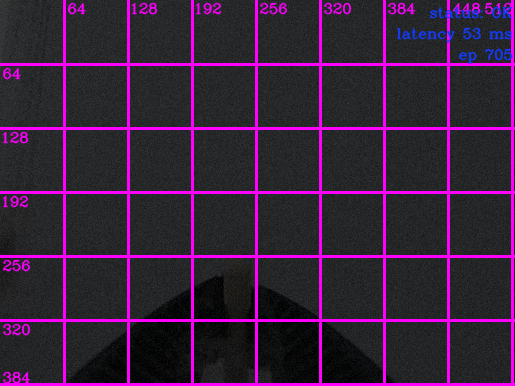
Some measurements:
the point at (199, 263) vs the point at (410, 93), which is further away The point at (199, 263)
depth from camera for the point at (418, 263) Approx. 15 inches
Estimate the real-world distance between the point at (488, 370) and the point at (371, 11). Approx. 11 inches
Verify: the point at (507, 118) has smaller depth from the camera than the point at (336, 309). Yes
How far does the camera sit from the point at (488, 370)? Approx. 14 inches
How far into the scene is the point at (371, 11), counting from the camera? Approx. 16 inches
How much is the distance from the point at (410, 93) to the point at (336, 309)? Approx. 7 inches
